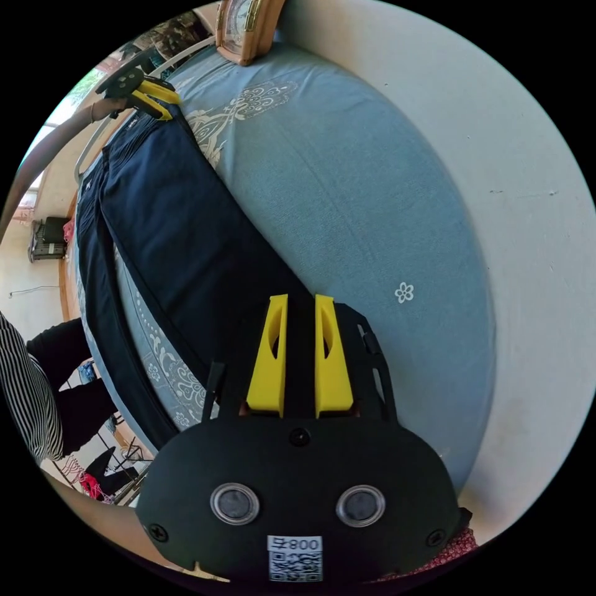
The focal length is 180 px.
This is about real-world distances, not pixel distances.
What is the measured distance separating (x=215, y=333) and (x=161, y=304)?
0.084m

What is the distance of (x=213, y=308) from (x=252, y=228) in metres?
0.089

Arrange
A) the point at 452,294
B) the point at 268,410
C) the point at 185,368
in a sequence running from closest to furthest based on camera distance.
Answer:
the point at 268,410
the point at 452,294
the point at 185,368

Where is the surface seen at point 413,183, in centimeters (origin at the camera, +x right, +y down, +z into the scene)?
(11.7, -12.4, 13.2)

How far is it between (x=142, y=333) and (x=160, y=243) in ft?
0.474

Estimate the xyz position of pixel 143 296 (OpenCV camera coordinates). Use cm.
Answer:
(-20.4, -1.1, 17.6)

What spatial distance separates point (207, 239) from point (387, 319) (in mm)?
196

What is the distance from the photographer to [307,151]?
0.468ft

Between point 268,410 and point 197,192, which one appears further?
point 197,192

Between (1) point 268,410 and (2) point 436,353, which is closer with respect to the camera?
(1) point 268,410

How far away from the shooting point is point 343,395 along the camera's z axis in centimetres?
6.3

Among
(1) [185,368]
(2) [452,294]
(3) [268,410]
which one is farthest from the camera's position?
(1) [185,368]

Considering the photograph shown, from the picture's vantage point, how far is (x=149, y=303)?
17.6 centimetres

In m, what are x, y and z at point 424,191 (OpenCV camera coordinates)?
(0.129, -0.116, 0.131)

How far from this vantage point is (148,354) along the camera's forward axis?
8.25 inches

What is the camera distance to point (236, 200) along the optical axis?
6.29 inches

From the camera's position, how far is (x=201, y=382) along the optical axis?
0.579ft

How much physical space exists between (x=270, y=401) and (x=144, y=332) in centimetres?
26.7

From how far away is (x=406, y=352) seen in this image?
156mm

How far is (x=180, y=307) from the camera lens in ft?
0.565

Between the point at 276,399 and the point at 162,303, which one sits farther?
the point at 162,303

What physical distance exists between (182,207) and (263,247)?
0.118 meters

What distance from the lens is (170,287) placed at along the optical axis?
17.1cm
